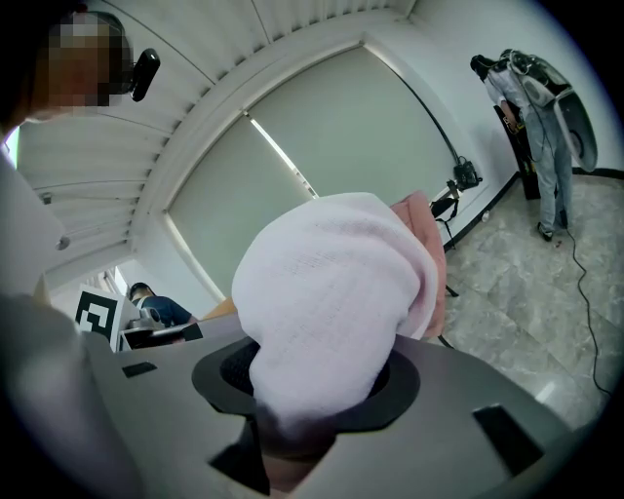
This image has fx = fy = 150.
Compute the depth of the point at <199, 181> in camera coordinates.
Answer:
56.7 in
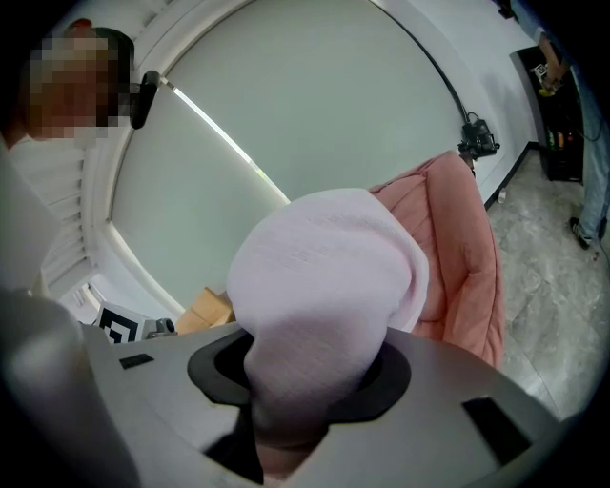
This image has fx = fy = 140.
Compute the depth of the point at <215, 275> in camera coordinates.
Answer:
45.0 in
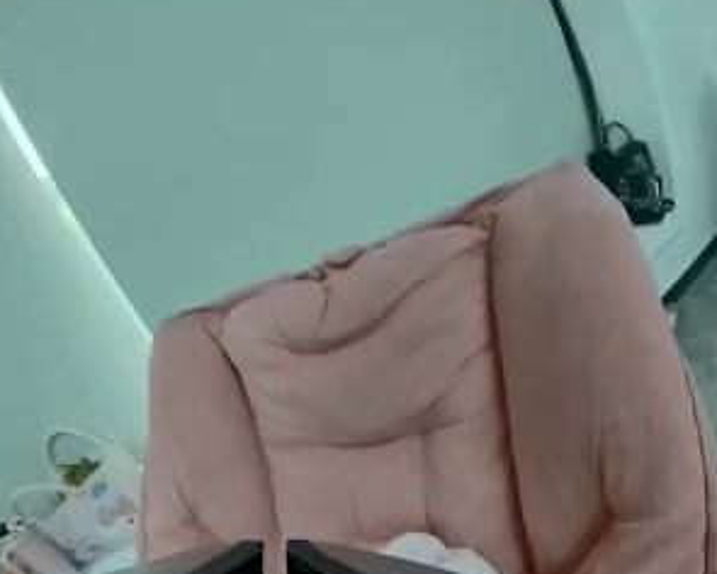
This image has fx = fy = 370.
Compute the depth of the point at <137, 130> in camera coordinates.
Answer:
26.4 in
